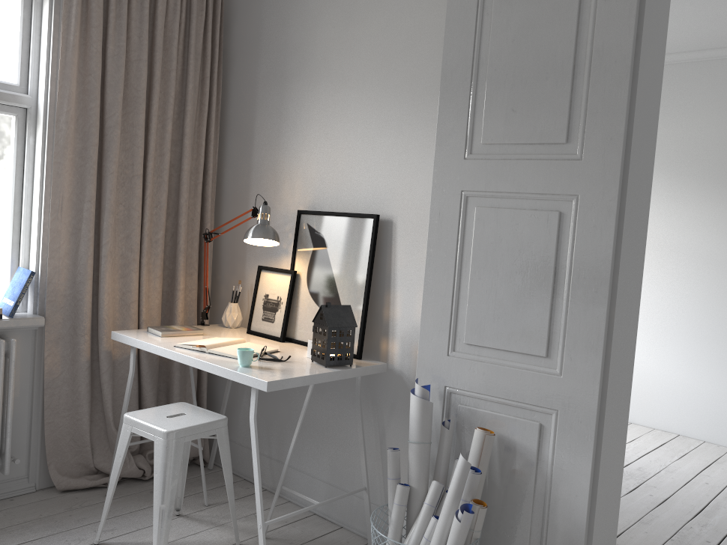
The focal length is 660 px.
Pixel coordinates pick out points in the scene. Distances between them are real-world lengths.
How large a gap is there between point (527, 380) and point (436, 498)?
1.66 feet

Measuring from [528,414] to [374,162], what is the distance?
1234 millimetres

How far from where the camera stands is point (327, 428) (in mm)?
3042

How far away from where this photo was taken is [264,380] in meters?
2.30

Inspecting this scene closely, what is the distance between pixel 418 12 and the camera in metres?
2.71

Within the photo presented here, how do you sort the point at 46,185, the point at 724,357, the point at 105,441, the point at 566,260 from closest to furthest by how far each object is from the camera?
1. the point at 566,260
2. the point at 46,185
3. the point at 105,441
4. the point at 724,357

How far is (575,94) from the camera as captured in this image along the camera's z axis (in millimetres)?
2182

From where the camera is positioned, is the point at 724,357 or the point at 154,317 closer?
the point at 154,317

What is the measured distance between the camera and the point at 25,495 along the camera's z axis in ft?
9.96

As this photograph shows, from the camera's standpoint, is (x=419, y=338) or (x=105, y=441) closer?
(x=419, y=338)

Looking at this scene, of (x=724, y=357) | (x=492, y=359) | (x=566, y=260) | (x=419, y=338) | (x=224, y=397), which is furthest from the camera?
(x=724, y=357)

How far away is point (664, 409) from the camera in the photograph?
4961 millimetres

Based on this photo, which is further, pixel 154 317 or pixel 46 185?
pixel 154 317

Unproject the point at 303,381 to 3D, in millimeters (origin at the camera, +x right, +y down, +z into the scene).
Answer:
(-218, 394, 2409)

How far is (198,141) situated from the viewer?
11.3 ft

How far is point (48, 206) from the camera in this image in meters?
3.00

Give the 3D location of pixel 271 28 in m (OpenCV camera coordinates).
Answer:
(-0.46, -1.23, 3.31)

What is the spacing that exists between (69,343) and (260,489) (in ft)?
4.23

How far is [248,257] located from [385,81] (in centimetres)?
118

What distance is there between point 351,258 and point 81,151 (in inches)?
52.4

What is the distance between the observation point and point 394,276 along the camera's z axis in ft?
9.13

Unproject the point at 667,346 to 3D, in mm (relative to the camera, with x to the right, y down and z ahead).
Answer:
(2259, 554, 4945)

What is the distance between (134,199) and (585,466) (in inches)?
90.6
